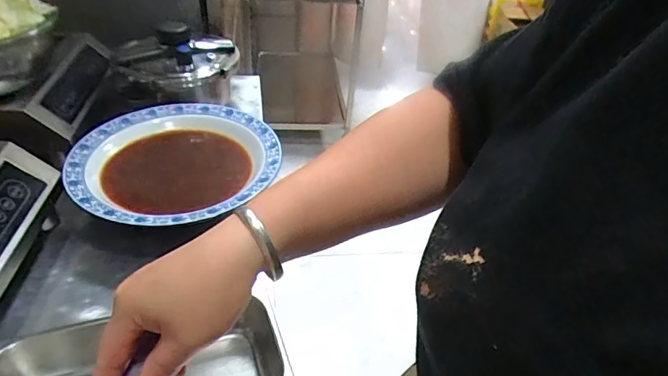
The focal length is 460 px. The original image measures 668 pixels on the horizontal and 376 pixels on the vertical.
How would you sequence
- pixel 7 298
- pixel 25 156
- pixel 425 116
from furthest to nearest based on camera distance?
pixel 25 156 > pixel 7 298 > pixel 425 116

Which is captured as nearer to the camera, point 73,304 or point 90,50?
point 73,304

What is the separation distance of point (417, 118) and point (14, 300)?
61.7 cm

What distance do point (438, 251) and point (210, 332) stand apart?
150 mm

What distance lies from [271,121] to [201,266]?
205.7 centimetres

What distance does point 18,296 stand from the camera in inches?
25.17

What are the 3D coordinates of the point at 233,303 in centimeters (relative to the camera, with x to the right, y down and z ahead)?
(-6.4, 7.3, 29.0)

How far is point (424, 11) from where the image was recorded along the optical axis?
7.312ft

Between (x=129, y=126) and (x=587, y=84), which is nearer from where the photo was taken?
(x=587, y=84)

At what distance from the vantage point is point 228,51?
1068 mm

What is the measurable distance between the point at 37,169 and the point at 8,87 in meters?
0.200

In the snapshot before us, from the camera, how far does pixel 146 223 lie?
0.658 m

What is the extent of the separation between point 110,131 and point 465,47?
7.164ft

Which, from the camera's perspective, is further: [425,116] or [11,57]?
[11,57]

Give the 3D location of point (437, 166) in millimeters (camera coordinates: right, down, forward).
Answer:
(80, -16, 350)

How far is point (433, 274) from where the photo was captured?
236mm

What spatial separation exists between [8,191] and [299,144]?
1803 mm

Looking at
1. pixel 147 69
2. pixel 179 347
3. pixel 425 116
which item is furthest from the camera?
pixel 147 69

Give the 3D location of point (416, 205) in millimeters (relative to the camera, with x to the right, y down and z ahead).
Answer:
(65, 14, 356)

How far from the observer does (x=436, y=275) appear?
233 millimetres

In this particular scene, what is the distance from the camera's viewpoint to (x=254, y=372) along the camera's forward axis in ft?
1.891

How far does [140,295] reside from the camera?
28.2 cm

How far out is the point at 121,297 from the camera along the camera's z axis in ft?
0.934
